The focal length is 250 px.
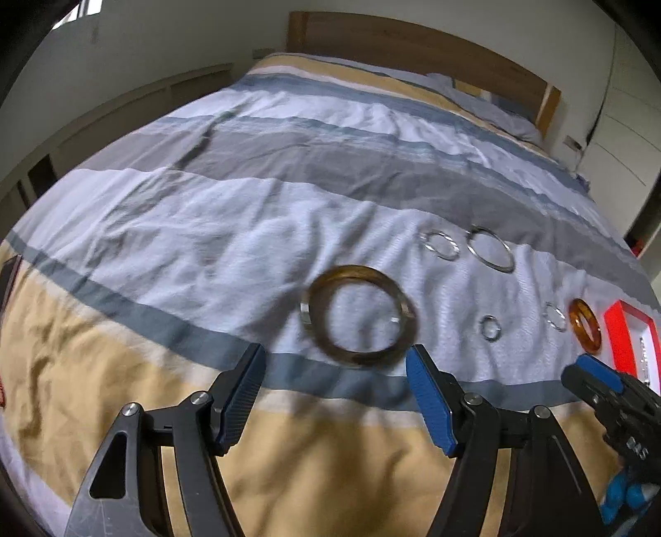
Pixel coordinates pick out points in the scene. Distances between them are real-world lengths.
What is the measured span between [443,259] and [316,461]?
194 mm

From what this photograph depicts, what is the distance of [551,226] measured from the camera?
32.5 centimetres

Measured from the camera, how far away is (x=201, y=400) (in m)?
0.066

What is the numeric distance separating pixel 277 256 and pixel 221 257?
4.6cm

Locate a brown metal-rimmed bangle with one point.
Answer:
[358, 315]

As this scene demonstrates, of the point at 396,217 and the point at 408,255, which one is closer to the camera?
the point at 408,255

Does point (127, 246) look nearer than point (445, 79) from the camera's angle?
Yes

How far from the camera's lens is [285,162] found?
0.293m

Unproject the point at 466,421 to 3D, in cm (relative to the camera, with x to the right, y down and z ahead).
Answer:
(4.0, 4.3, 6.2)

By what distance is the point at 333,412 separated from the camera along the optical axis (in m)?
0.128

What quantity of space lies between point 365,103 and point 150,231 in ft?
2.372

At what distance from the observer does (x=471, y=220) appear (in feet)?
0.898

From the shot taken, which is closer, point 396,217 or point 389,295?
point 389,295

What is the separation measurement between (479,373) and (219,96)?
2.951 ft

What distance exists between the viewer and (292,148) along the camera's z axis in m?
0.324

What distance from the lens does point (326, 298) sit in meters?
0.176

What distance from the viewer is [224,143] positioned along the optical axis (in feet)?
1.071

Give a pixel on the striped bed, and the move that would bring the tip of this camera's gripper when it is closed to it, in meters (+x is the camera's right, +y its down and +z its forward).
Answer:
[207, 248], offset (-0.106, -0.062, 0.059)

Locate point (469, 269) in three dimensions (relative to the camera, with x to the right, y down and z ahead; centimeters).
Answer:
(12.7, -1.1, 21.8)
